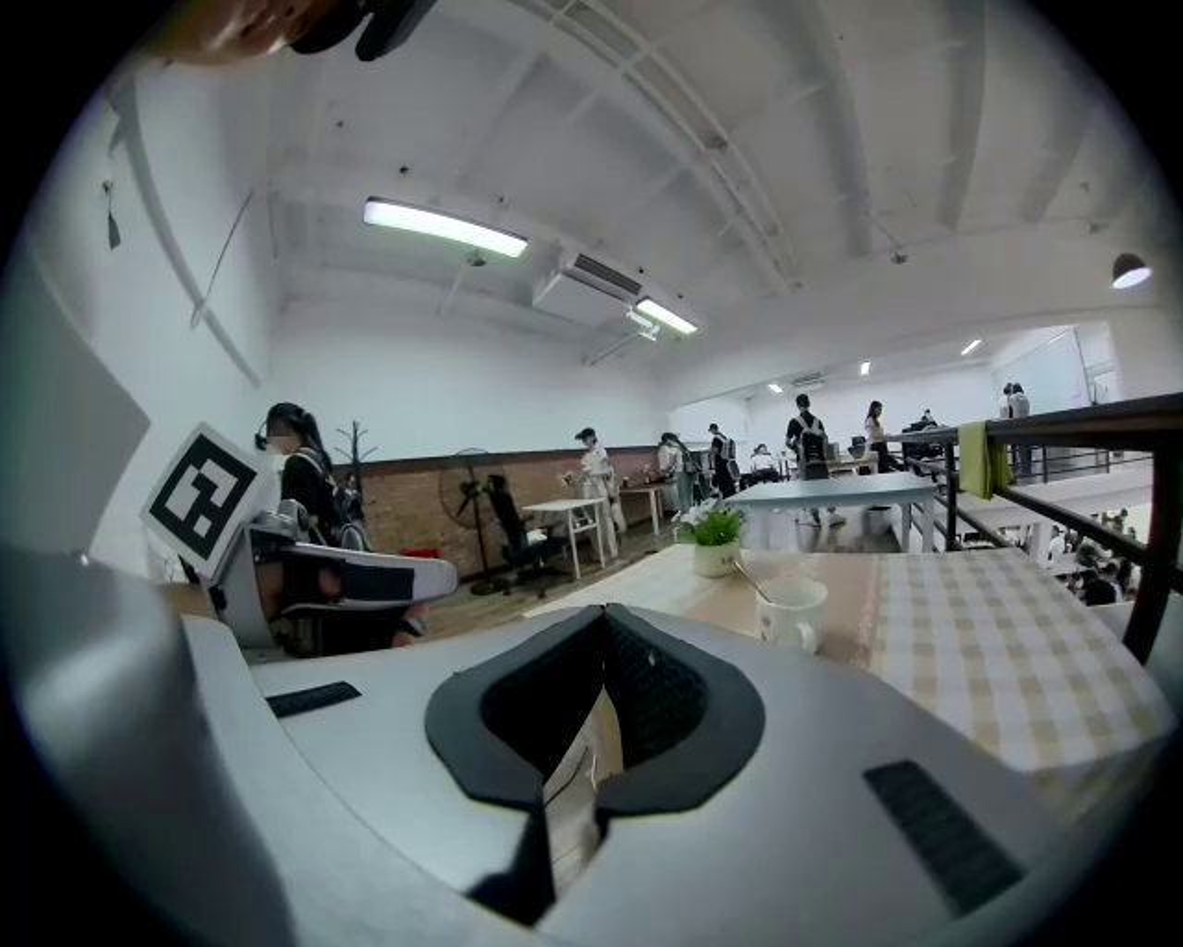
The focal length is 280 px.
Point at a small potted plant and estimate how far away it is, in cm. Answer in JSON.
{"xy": [708, 524], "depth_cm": 63.1}
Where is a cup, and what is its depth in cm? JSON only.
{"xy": [782, 626], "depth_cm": 29.1}
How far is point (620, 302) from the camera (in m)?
2.641
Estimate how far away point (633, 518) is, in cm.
461.7
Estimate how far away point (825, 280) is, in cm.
279.1
